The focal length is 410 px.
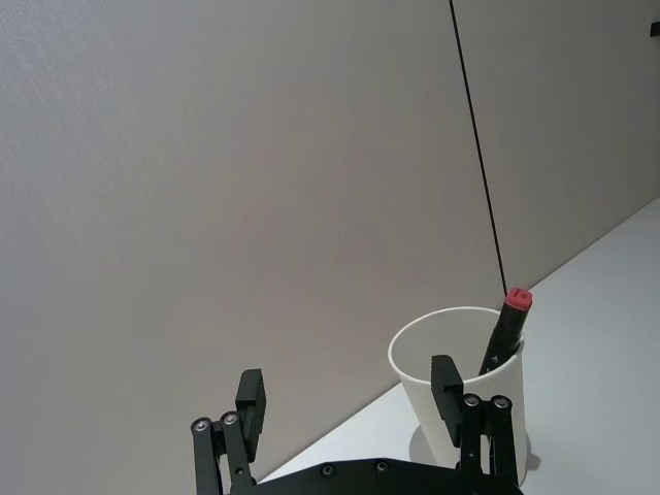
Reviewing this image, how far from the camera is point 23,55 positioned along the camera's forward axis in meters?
0.247

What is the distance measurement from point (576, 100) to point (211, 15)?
1.577ft

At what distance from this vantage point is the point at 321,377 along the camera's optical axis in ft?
1.249

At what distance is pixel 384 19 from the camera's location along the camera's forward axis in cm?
37.7

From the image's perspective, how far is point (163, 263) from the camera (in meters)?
0.301

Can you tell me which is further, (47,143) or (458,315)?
(458,315)

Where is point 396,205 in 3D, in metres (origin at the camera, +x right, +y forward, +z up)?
(0.065, 0.407, 0.036)

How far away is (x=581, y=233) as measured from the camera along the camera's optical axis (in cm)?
57.9

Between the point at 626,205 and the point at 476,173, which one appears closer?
the point at 476,173

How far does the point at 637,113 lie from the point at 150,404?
753mm

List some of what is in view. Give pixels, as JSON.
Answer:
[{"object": "cup", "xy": [415, 375]}]

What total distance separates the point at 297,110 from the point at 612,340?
0.375 metres

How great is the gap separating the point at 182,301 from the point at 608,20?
0.651 metres

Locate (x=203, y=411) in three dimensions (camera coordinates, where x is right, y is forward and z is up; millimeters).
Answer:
(-104, 326, -138)

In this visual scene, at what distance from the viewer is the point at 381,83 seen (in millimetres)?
382

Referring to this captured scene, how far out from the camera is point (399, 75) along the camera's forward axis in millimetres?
392

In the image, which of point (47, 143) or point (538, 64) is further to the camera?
point (538, 64)

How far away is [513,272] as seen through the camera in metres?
0.513
